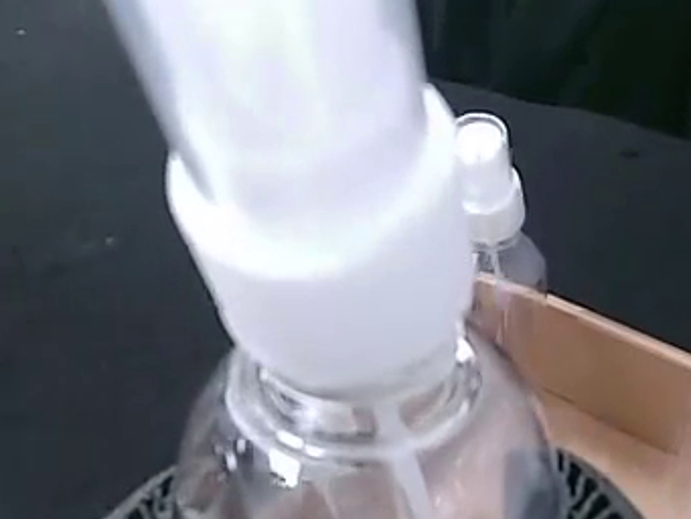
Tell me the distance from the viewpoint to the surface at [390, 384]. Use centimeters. 8.7
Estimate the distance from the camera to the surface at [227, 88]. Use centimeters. 6.5
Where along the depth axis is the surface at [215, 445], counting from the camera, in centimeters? 10.1
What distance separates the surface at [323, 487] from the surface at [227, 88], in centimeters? 4.8
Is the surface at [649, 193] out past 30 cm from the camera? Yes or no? Yes.
